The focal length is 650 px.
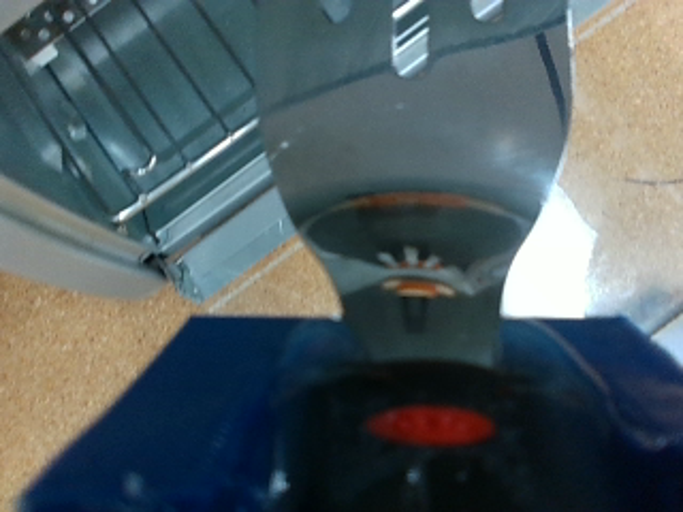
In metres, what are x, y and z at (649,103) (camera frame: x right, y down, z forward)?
(0.163, -0.083, 0.360)

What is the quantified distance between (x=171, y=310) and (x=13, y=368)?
9.6 cm

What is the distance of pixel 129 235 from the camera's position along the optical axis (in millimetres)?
256

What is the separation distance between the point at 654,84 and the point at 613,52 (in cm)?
2.8

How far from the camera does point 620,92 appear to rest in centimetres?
36.2

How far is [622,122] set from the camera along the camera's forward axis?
0.36 meters

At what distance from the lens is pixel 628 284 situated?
1.153ft

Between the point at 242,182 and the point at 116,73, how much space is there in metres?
0.07

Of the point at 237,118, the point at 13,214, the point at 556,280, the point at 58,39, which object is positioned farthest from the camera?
the point at 556,280

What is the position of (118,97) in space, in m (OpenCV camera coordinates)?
(-0.088, -0.059, 0.248)

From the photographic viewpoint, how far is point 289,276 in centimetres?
36.6

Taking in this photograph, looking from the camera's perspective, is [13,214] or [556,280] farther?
[556,280]

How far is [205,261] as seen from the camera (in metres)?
0.30

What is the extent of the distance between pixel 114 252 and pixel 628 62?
289 mm

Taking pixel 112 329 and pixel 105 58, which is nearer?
pixel 105 58

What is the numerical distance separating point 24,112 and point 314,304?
7.08 inches

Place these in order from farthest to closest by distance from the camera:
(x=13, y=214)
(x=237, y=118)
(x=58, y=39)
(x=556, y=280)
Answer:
(x=556, y=280), (x=58, y=39), (x=237, y=118), (x=13, y=214)

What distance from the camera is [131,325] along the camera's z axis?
36.9 cm

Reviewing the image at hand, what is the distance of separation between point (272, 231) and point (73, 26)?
115 mm

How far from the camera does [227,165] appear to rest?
284 millimetres

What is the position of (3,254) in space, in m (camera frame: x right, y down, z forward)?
(-0.107, 0.000, 0.201)

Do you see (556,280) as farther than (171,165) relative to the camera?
Yes

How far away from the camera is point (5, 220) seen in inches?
7.51
